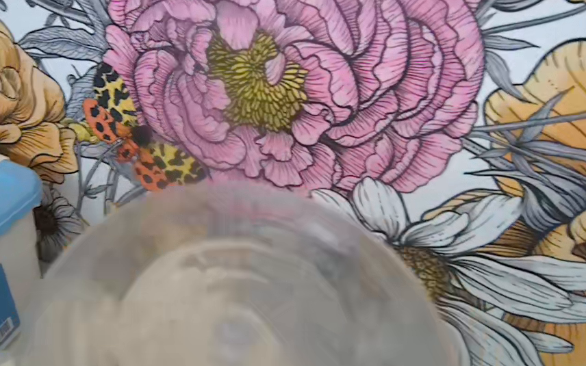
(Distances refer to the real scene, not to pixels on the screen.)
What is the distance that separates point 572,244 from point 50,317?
1.452 ft

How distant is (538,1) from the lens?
33.1 cm

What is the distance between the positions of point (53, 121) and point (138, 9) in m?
0.186

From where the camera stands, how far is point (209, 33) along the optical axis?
392 mm

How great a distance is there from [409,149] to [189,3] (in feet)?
0.729

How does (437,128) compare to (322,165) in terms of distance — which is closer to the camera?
(437,128)

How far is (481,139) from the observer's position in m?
0.393

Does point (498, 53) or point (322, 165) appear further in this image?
point (322, 165)

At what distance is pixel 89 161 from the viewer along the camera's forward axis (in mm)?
511

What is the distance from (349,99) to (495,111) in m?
0.108

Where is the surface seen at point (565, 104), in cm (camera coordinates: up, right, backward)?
(5.5, 19.0, -36.5)

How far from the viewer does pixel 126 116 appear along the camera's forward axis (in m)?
0.461

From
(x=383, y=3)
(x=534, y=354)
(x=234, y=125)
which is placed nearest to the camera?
(x=383, y=3)

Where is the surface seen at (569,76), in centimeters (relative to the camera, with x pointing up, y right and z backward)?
(7.2, 18.9, -35.4)

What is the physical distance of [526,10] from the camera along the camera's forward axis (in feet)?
1.100

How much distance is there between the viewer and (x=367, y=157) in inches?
16.71

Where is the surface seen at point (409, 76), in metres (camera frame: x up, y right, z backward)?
(0.080, 0.087, -0.377)

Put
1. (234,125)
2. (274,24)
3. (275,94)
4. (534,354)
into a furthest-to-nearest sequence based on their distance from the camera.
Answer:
(534,354)
(234,125)
(275,94)
(274,24)

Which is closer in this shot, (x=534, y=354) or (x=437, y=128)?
(x=437, y=128)

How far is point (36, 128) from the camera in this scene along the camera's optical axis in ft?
1.645

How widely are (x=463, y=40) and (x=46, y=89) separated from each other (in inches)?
16.23

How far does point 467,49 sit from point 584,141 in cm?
10.6

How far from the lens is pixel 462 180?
41.7 cm
